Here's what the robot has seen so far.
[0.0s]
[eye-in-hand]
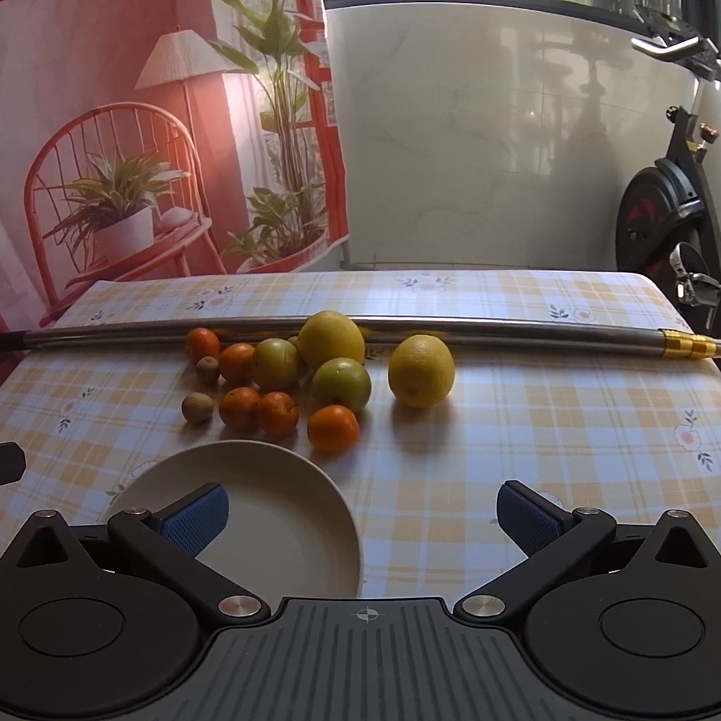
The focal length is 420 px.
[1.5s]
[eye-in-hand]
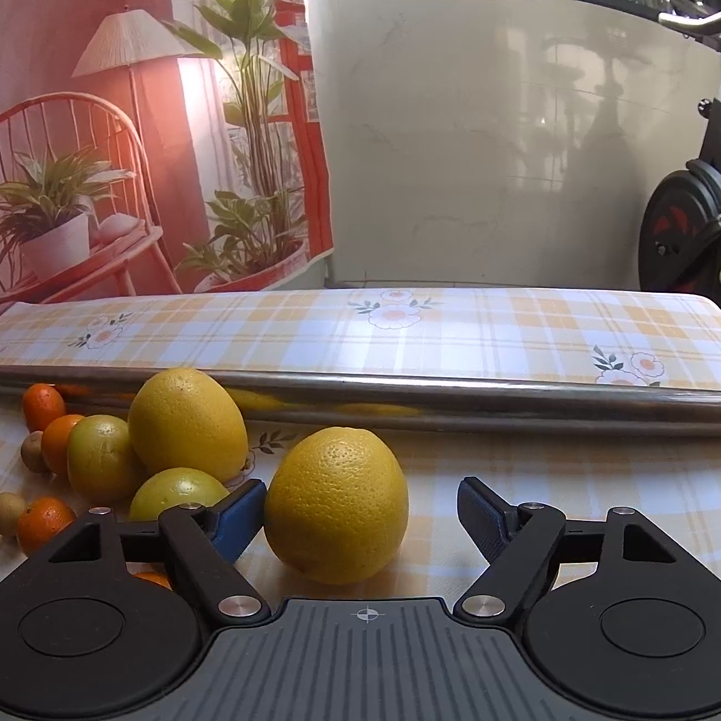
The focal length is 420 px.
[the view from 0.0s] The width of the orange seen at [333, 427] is 3.9 cm.
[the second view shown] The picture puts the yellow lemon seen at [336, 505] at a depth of 11.3 cm.
